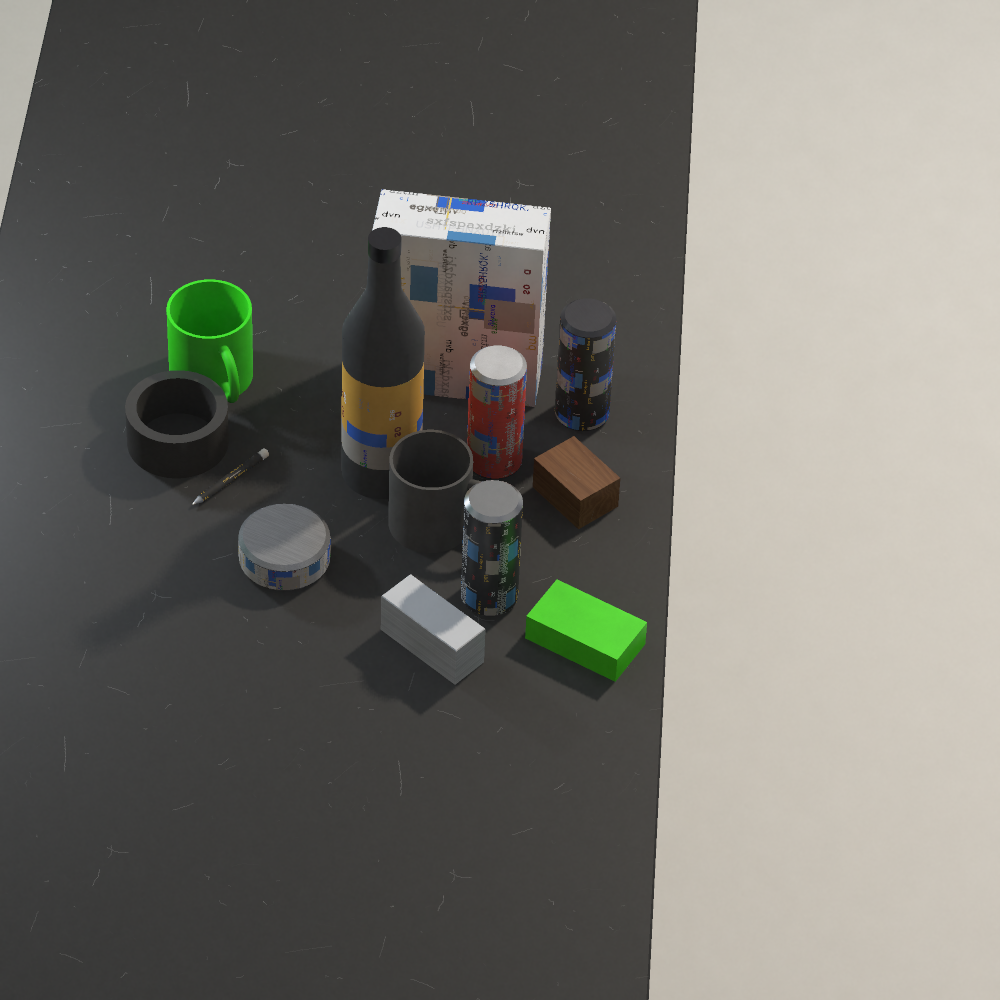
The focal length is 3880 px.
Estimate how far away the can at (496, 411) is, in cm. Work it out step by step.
Real span ≈ 5.3 cm
Edges: (468, 410), (524, 413)
Apparent span = √((524 - 468)² + (413 - 410)²) = 56 px
Depth = focal length × real span / apparent span = 3880 × 5.3 / 56 = 367.2 cm
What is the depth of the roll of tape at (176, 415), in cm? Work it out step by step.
Real span ≈ 10.8 cm
Edges: (175, 370), (178, 477)
Apparent span = √((178 - 175)² + (477 - 370)²) = 107 px
Depth = focal length × real span / apparent span = 3880 × 10.8 / 107 = 391.6 cm
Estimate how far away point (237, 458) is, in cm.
370.6
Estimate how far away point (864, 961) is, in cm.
428.5
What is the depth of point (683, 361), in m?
4.922
